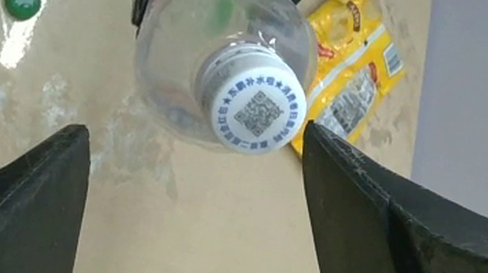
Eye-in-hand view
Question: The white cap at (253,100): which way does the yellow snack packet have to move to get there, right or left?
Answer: left

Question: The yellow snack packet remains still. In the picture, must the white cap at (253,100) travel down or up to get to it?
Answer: up

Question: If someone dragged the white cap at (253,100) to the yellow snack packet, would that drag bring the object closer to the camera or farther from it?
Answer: farther

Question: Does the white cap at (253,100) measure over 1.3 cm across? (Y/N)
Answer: Y

